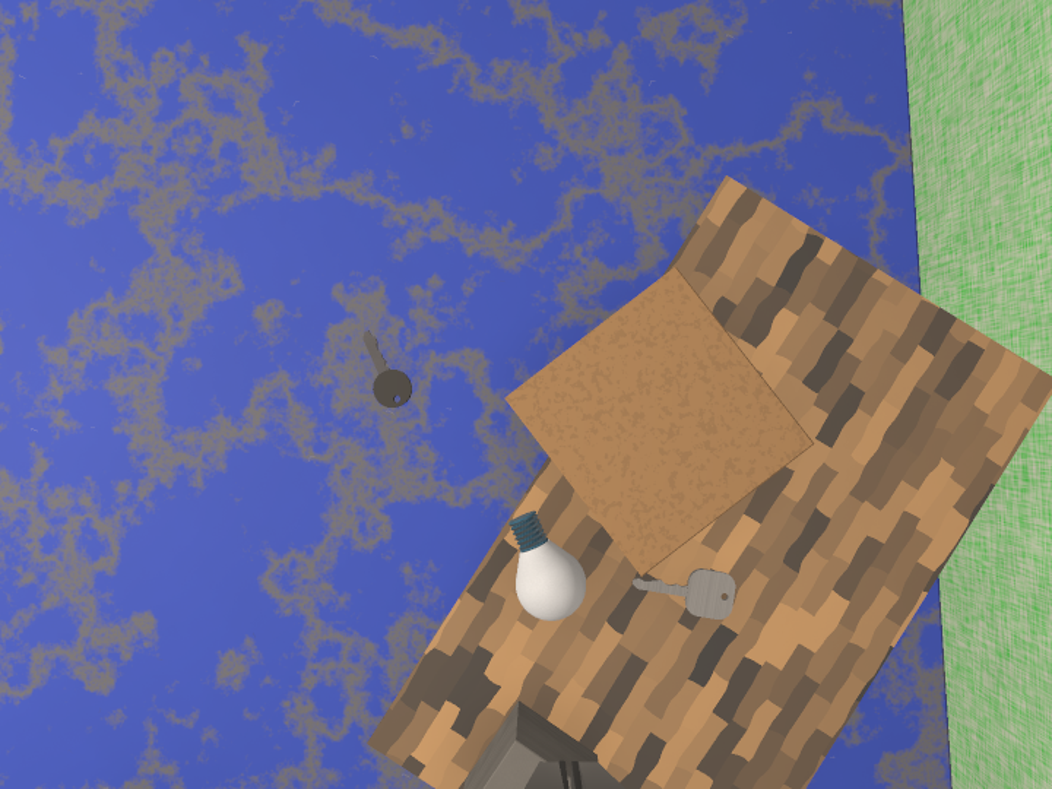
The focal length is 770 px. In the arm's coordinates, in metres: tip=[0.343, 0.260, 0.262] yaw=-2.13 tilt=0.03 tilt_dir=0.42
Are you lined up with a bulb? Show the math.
Bulb: at (545, 573)
Where the gripper would land: (549, 541)
Error right in the image ≈ -0.002 m
Error up in the image ≈ -0.013 m
Image right, in the arm's axes = (cos(yaw), sin(yaw)) = (cos(-2.13), sin(-2.13)) = (-0.531, -0.848)
Image up, in the arm's axes = (-sin(yaw), cos(yaw)) = (0.848, -0.531)
Move = error right * image right + error up * image up = -0.002 * (-0.531, -0.848) + (-0.013) * (0.848, -0.531) = (-0.010, 0.009) m
Target = tip + move = (0.343, 0.260) + (-0.010, 0.009) = (0.333, 0.269) m
Distance to move = sqrt((-0.010)^2 + 0.009^2) = 0.013 m
Lined up (within 0.02 m)? 0.013 < 0.02, so yes
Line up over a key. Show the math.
Key: at (699, 592)
Where the gripper would land: (549, 541)
Error right in the image ≈ 0.082 m
Error up in the image ≈ -0.029 m
Image right, in the arm's axes = (cos(yaw), sin(yaw)) = (cos(-2.13), sin(-2.13)) = (-0.531, -0.848)
Image up, in the arm's axes = (-sin(yaw), cos(yaw)) = (0.848, -0.531)
Move = error right * image right + error up * image up = 0.082 * (-0.531, -0.848) + (-0.029) * (0.848, -0.531) = (-0.068, -0.054) m
Target = tip + move = (0.343, 0.260) + (-0.068, -0.054) = (0.275, 0.206) m
Distance to move = sqrt((-0.068)^2 + (-0.054)^2) = 0.087 m
Already lined up (within 0.02 m)? 0.087 >= 0.02, so no
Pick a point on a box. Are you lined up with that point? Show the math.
Box: at (659, 421)
Where the gripper would land: (549, 541)
Error right in the image ≈ 0.050 m
Error up in the image ≈ 0.065 m
Image right, in the arm's axes = (cos(yaw), sin(yaw)) = (cos(-2.13), sin(-2.13)) = (-0.531, -0.848)
Image up, in the arm's axes = (-sin(yaw), cos(yaw)) = (0.848, -0.531)
Move = error right * image right + error up * image up = 0.050 * (-0.531, -0.848) + 0.065 * (0.848, -0.531) = (0.029, -0.077) m
Target = tip + move = (0.343, 0.260) + (0.029, -0.077) = (0.372, 0.183) m
Distance to move = sqrt(0.029^2 + (-0.077)^2) = 0.082 m
Lined up (within 0.02 m)? 0.082 >= 0.02, so no
